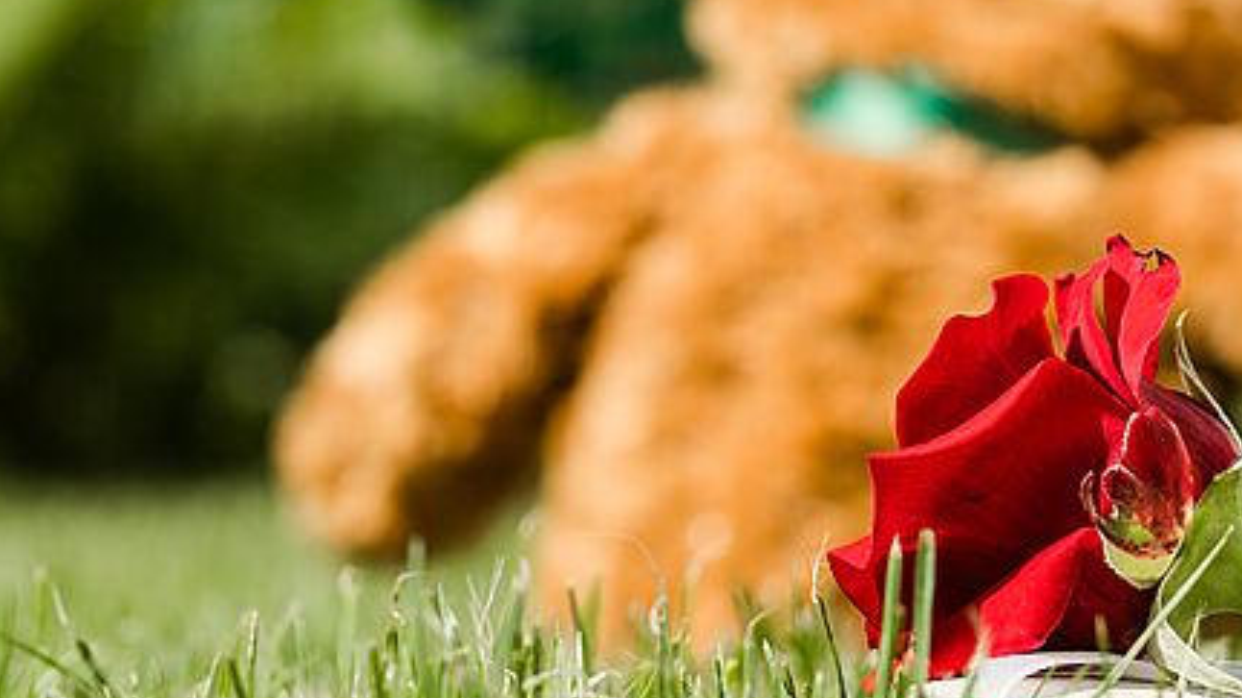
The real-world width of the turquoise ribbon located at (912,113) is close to 17 mm.
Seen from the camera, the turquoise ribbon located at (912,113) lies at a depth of 770 mm.
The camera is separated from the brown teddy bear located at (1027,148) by 769 mm.
